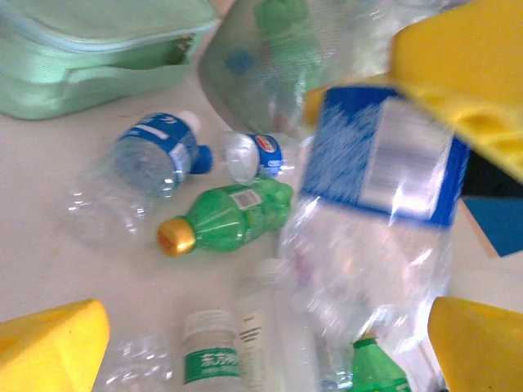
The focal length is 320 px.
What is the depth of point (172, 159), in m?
0.26
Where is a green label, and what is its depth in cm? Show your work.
Position in the image: (211, 363)
Edge pixels: (184, 367), (237, 361)
Size in pixels = sqrt((237 - 184)^2 + (367 - 361)^2) = 53 px
Physical size ≈ 3.7 cm
Depth = focal length * physical size / size in pixels = 320 * 3.7 / 53 = 22.3 cm
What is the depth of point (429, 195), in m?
0.10
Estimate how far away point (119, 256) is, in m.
0.26
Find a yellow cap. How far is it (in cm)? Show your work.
Position in the image: (175, 234)
Edge pixels: (157, 243), (193, 231)
Size in pixels = sqrt((193 - 157)^2 + (243 - 231)^2) = 38 px
Physical size ≈ 3.0 cm
Depth = focal length * physical size / size in pixels = 320 * 3.0 / 38 = 25.3 cm
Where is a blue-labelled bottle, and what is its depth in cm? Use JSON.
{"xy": [111, 196], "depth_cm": 21.5}
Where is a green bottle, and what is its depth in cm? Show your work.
Position in the image: (227, 216)
Edge pixels: (218, 187), (233, 250)
Size in pixels = sqrt((233 - 218)^2 + (250 - 187)^2) = 65 px
Physical size ≈ 5.9 cm
Depth = focal length * physical size / size in pixels = 320 * 5.9 / 65 = 29.0 cm
